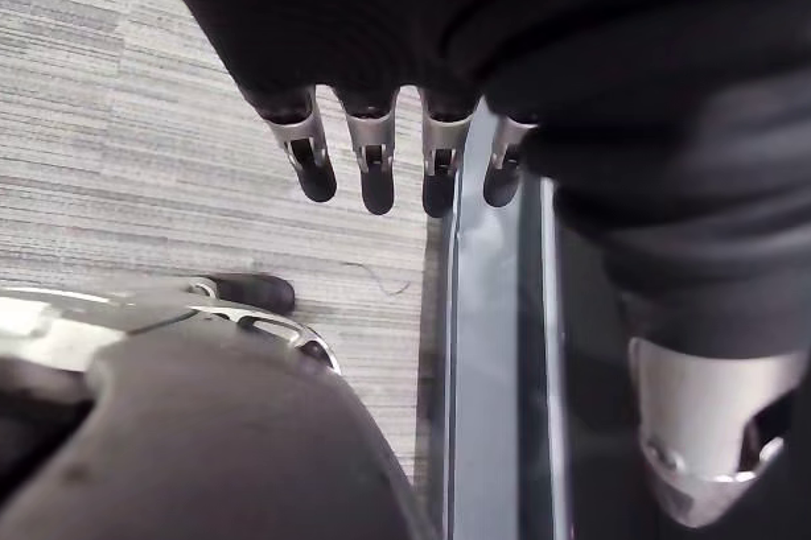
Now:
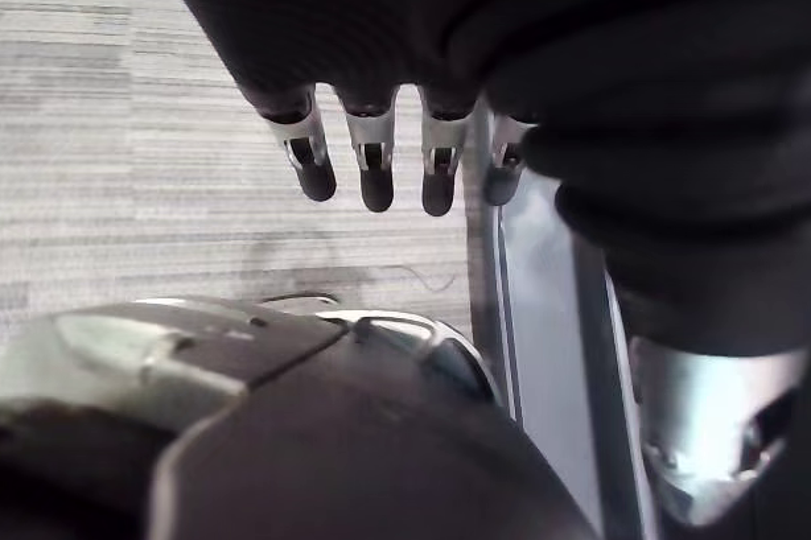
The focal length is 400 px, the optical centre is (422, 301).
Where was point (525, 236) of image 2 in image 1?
[478, 249]
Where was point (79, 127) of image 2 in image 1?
[61, 78]
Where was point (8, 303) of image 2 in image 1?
out of view
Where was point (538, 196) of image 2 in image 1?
[493, 216]
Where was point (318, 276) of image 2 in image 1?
[277, 261]
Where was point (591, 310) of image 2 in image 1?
[528, 326]
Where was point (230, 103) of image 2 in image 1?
[219, 86]
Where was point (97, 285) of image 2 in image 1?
[44, 232]
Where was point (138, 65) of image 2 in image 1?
[133, 34]
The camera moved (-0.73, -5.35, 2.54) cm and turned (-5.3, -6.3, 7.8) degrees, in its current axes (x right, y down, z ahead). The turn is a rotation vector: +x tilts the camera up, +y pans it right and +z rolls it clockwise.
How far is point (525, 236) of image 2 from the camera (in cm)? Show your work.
Match in image 1: (478, 249)
Lens distortion: small
With the camera's turn undone = (478, 249) rotated by (5.3, 6.3, -7.8) degrees = (514, 199)
Shift in y = 199 - 236 = -37 px
Pixels from centre = 199 - 301 = -102 px
Depth = (focal length * move down - pixels from centre * move ahead) / shift = (400 * (-5.35) - (-102) * 2.54) / (-37) = (-2140 - (-259.08)) / (-37) = -1880.92 / (-37) = 50.8 cm
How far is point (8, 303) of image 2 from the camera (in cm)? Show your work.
Match in image 1: out of view, so can't triangulate
Depth ~ 49.6 cm
